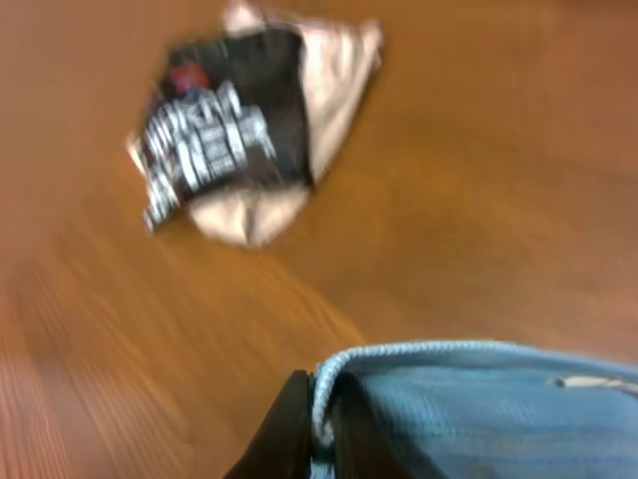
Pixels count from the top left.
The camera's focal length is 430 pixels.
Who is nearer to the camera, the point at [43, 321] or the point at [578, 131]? The point at [578, 131].
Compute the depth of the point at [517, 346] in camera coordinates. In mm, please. ~297 mm.
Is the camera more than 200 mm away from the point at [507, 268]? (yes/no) Yes.
